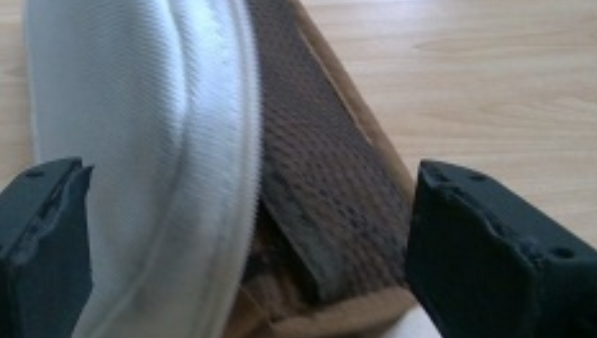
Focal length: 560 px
* **deeper object, point x=518, y=16 vs the open pencil case seen at x=185, y=142:** Point x=518, y=16
* **camera depth of point x=449, y=254:** 9.9 centimeters
* **point x=359, y=265 depth from viewpoint:** 16.0 centimeters
* **point x=165, y=208 z-depth:** 10.1 centimeters
